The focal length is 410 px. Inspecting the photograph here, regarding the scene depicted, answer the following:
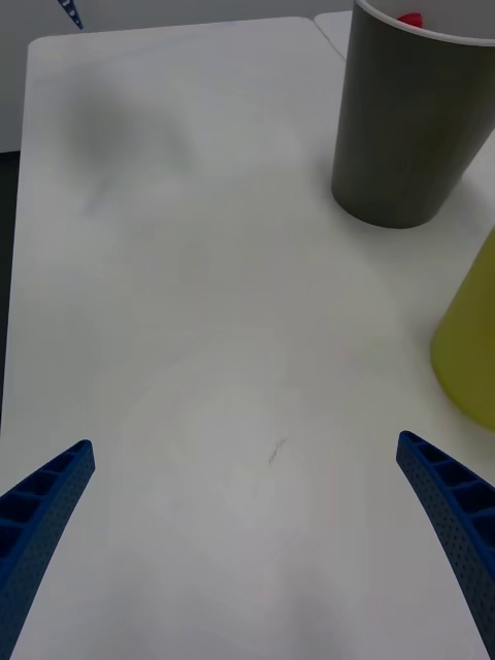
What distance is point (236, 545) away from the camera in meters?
0.319

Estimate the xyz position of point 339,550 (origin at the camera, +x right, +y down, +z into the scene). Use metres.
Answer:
(0.078, 0.175, 0.324)

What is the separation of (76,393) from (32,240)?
22.3 cm

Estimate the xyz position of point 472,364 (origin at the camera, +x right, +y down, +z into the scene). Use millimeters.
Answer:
(205, 28, 359)

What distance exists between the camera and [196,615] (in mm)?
291

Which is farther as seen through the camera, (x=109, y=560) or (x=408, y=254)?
(x=408, y=254)

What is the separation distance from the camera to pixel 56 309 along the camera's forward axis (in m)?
0.431

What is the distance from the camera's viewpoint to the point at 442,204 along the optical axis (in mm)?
542

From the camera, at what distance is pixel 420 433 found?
384 millimetres

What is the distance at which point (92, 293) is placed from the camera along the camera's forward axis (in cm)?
44.6

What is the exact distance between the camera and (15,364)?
39.3cm

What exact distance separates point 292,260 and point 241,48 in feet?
1.901

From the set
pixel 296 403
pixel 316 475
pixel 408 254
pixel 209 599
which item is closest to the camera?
pixel 209 599

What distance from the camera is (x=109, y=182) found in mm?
555

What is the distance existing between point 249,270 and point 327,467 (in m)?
0.239

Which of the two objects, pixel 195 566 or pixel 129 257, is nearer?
pixel 195 566

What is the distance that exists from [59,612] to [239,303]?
314 mm

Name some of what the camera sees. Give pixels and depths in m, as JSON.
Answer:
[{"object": "gray bin", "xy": [413, 124], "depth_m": 0.412}, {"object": "green bin", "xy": [468, 351], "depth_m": 0.360}]
